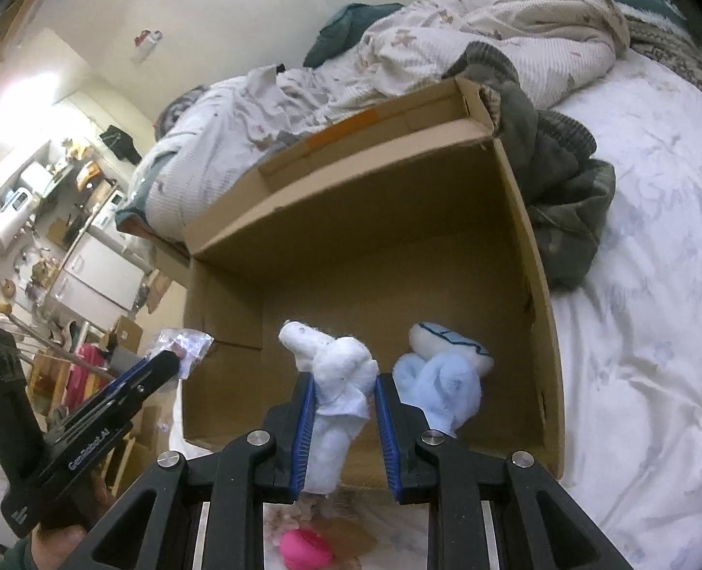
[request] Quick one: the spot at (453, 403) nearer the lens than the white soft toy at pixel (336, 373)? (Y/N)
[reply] N
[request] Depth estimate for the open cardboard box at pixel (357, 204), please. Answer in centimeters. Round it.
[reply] approx. 21 centimeters
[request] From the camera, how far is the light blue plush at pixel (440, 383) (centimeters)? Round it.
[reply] approx. 16 centimeters
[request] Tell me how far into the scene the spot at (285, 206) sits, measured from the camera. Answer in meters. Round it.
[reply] approx. 0.21 meters
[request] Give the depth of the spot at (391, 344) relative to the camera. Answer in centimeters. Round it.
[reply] approx. 25 centimeters
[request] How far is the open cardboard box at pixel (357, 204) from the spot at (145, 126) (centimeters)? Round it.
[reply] approx. 382 centimeters
